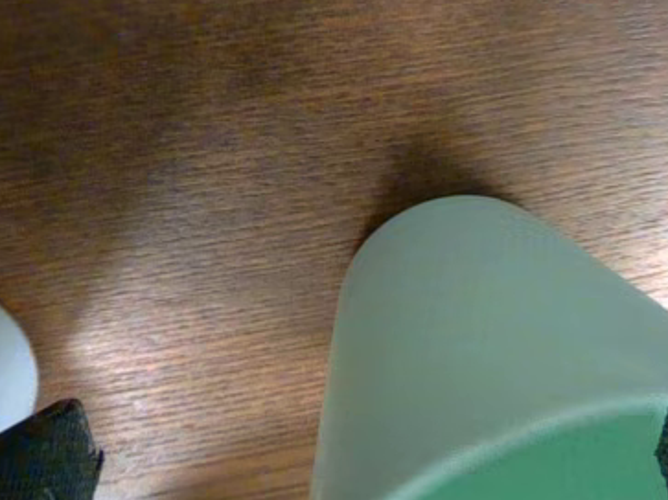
<question>In the wrist-mounted camera's picture, how far above or below the tool's aim does the green cup appear in millimetres? A rough figure will do. Tell me briefly.</question>
<answer>A correction of 25 mm up.</answer>
<question>What is the distance between the camera and the green cup in millimetres? A rough figure will do. Tell me briefly.</question>
<answer>Maybe 71 mm.</answer>
<question>Left of the end effector or right of it, where's the green cup? Tell me briefly.</question>
<answer>Right, that's it.</answer>
